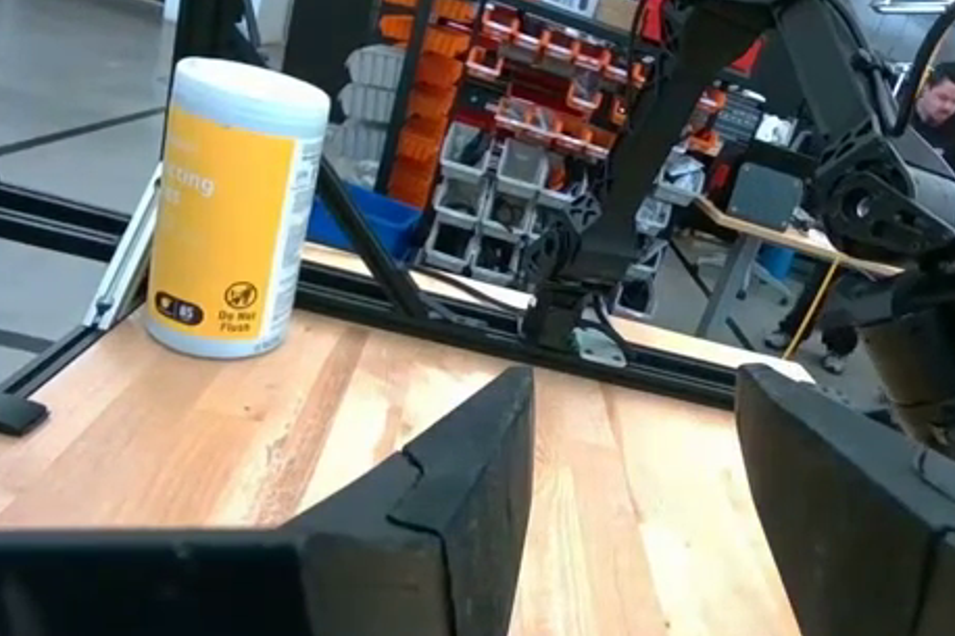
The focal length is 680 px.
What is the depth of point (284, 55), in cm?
409.9
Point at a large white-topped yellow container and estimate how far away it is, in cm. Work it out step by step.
Pixel: (232, 211)
Endpoints: (211, 357), (255, 68)
Span in pixels = √((255 − 211)² + (357 − 68)²) = 292 px
Actual span ≈ 22.2 cm
Depth = focal length × actual span / span in pixels = 680 × 22.2 / 292 = 51.7 cm
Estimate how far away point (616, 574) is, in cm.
44.6
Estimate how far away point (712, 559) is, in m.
0.490
